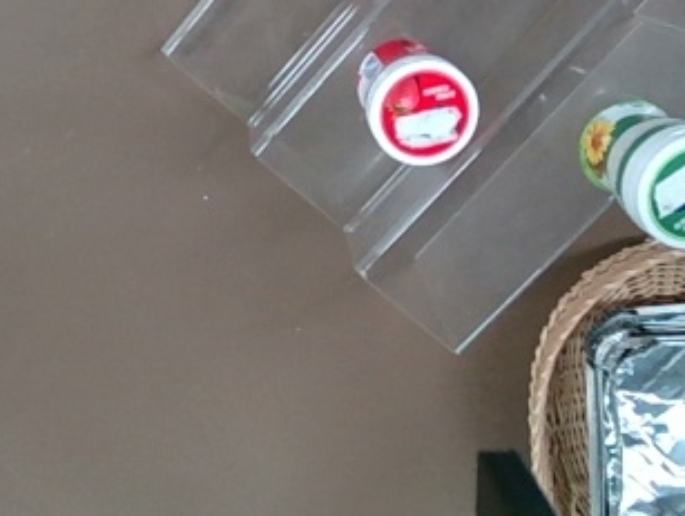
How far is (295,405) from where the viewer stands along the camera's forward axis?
673 millimetres

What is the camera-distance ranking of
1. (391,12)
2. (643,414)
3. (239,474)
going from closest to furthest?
(391,12), (643,414), (239,474)

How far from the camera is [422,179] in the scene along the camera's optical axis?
53.6 centimetres

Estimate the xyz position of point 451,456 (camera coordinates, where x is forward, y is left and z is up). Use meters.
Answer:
(0.709, -0.083, -0.151)

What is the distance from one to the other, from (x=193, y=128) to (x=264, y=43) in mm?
75

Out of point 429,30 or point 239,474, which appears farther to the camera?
point 239,474

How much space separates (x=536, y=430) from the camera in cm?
65.1

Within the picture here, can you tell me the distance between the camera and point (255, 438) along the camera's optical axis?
26.81 inches

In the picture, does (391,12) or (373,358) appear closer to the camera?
(391,12)

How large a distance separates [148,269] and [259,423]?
147 millimetres

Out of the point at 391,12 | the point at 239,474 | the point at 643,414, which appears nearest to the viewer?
the point at 391,12

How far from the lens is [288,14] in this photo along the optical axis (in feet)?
1.84

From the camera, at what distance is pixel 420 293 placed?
60.9cm

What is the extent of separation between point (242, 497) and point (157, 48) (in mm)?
349

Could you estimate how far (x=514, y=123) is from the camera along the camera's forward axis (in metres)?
0.58

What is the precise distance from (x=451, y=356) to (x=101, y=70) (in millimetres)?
326

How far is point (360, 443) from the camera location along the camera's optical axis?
2.269 ft

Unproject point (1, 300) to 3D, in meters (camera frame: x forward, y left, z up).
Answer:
(0.621, 0.242, -0.030)

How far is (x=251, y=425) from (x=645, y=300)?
0.975 ft

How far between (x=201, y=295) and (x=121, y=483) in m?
0.17

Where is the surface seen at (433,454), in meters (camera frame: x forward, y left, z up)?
(0.702, -0.069, -0.148)

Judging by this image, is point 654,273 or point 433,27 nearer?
point 433,27

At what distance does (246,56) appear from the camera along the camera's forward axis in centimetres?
57.0
